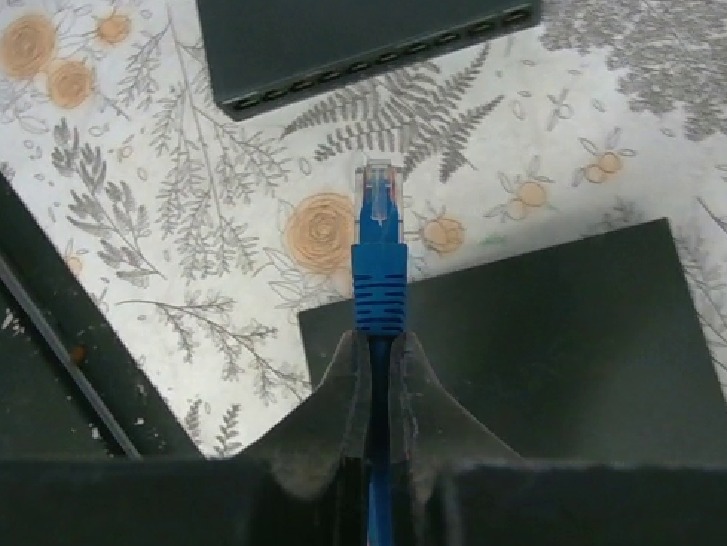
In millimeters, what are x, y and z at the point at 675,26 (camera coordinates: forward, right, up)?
(284, 142, 112)

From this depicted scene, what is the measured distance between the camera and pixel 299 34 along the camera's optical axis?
0.300 metres

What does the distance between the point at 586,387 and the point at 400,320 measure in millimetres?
133

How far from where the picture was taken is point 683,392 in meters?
0.239

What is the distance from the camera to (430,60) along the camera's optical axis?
0.310 meters

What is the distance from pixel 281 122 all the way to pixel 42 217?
142 mm

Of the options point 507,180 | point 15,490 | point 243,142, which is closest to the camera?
point 15,490

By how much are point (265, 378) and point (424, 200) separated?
113 millimetres

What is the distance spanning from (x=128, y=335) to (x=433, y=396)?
0.259 meters

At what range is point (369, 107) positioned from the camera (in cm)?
31.4

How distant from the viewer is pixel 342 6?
297mm

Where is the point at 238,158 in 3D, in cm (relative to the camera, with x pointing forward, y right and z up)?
(32.7, -6.3, 5.8)

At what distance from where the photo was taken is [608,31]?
0.955ft

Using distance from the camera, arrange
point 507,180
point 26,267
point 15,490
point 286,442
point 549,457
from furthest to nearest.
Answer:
1. point 26,267
2. point 507,180
3. point 549,457
4. point 286,442
5. point 15,490

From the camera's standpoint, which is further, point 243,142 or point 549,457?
point 243,142

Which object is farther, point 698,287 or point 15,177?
point 15,177

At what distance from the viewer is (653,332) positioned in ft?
0.802

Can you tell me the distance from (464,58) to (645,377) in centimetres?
16.7

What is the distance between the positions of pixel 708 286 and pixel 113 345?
28.3cm

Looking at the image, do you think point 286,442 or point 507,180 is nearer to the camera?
point 286,442

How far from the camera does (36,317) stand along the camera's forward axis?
34.8 cm

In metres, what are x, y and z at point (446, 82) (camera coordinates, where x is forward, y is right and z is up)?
(0.306, 0.040, 0.091)

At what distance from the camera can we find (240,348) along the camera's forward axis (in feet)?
1.023
